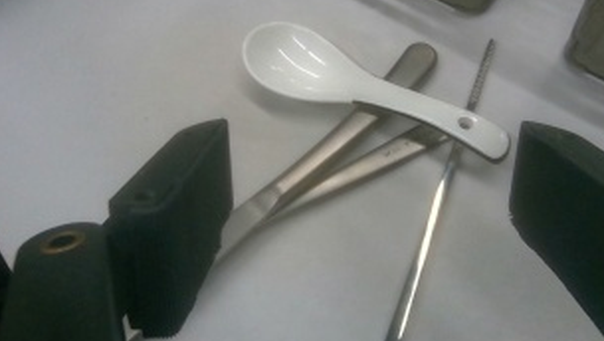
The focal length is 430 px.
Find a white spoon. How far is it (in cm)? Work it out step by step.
Position in the image: (300, 66)
Opposite edges: (243, 44), (503, 131)
Size in pixels = √((503 − 243)² + (131 − 44)²) = 274 px
Real size ≈ 13.0 cm
Distance from the camera = focal length × real size ÷ size in pixels = 430 × 13.0 ÷ 274 = 20.4 cm
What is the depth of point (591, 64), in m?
0.196
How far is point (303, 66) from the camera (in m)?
0.218
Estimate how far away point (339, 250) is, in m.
0.179
